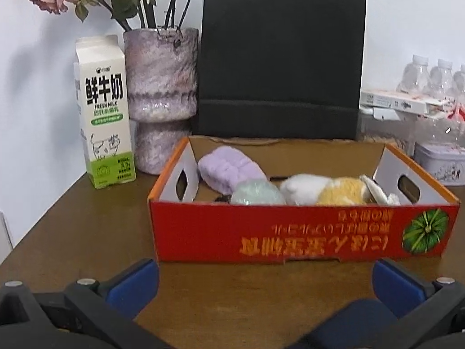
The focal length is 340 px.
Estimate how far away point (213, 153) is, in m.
0.498
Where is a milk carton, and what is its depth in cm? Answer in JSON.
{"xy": [104, 113], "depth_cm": 45.4}
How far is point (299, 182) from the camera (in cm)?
42.0
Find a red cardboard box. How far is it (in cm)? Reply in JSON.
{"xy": [304, 234], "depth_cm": 32.3}
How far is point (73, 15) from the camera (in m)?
0.527
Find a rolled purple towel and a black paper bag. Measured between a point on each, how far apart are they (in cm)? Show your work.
Rolled purple towel: at (230, 169), depth ~ 46.0 cm
Black paper bag: at (281, 59), depth ~ 49.0 cm
Offset in the image plane ~ 18.5 cm
Depth offset = 49.0 - 46.0 = 3.0 cm
Distance = sqrt(offset in the image plane**2 + depth offset**2) = sqrt(18.5**2 + 3.0**2) = 18.7 cm
